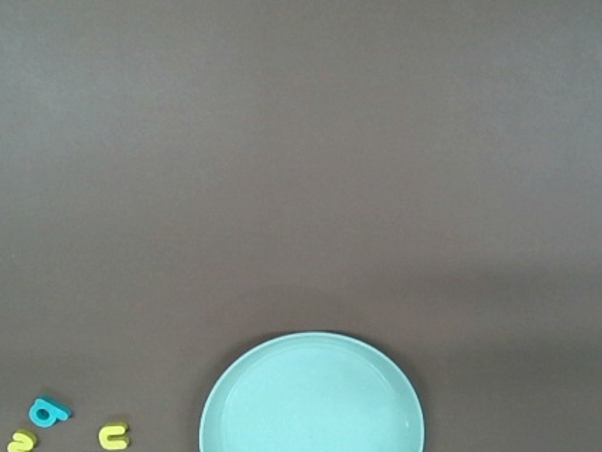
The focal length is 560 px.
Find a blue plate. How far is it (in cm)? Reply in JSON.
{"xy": [313, 419], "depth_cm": 50.7}
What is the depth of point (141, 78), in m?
0.45
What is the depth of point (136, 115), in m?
0.45
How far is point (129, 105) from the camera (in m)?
0.45
